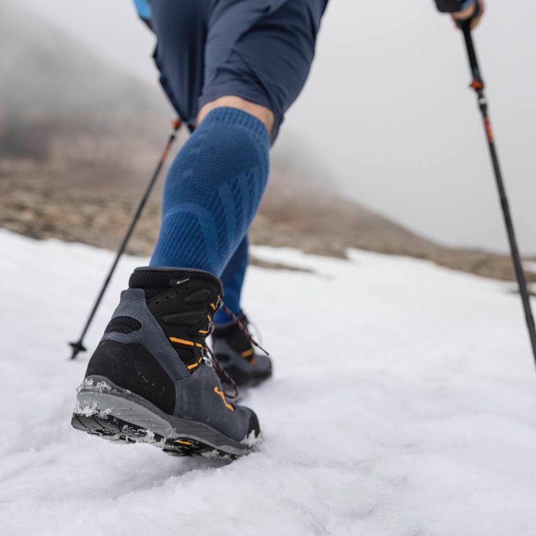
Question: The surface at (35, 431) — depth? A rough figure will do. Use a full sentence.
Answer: The surface at (35, 431) sits 86 centimeters from the camera.

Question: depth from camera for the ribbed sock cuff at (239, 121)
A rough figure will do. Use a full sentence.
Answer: Along the camera's viewing axis, the ribbed sock cuff at (239, 121) is 82 centimeters out.

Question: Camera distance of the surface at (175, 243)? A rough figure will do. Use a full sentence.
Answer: The camera is separated from the surface at (175, 243) by 75 centimeters.

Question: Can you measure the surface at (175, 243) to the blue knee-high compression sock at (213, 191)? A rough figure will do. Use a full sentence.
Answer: The estimated distance from the blue knee-high compression sock at (213, 191) to the surface at (175, 243) is 9 centimeters.

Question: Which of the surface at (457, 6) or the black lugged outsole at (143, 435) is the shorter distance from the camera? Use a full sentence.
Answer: Looking at the surface at (457, 6) and the black lugged outsole at (143, 435), what sits nearer the lens is the black lugged outsole at (143, 435).

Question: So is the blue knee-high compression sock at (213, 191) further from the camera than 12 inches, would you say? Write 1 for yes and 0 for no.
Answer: 1

